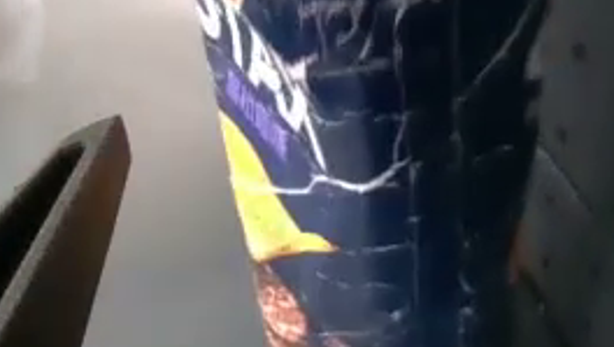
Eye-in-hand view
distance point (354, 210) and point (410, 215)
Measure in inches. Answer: About 0.4 inches
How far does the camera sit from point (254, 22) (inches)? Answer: About 4.0 inches
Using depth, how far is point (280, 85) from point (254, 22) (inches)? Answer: About 0.4 inches
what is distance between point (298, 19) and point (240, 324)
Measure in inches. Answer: About 6.6 inches
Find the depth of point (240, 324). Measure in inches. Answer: About 9.8 inches
